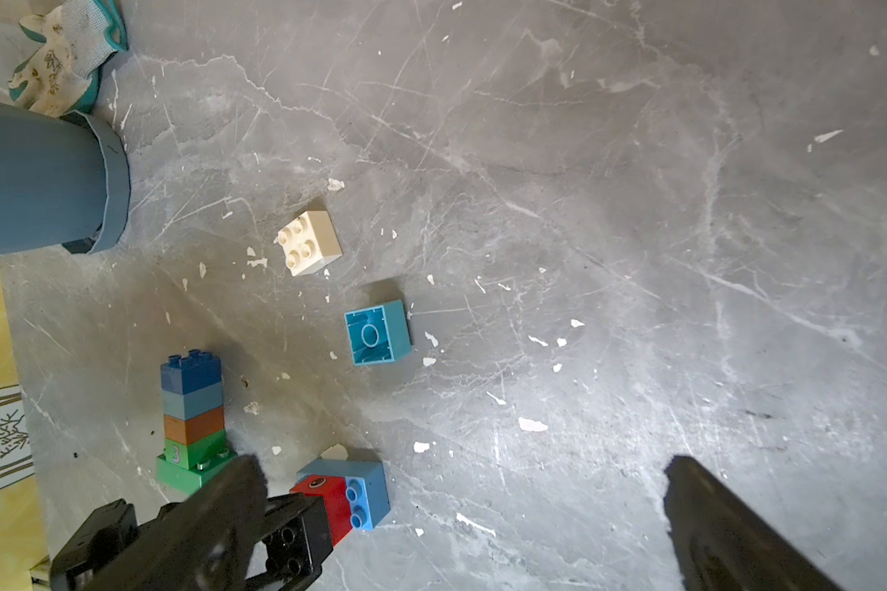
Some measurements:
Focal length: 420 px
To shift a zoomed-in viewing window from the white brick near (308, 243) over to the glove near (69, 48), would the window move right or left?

left

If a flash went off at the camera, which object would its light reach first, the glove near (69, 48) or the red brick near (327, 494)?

the red brick

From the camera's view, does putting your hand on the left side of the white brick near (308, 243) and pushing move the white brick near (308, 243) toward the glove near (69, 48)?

no

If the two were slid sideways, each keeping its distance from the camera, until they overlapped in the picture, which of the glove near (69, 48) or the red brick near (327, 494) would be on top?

the red brick

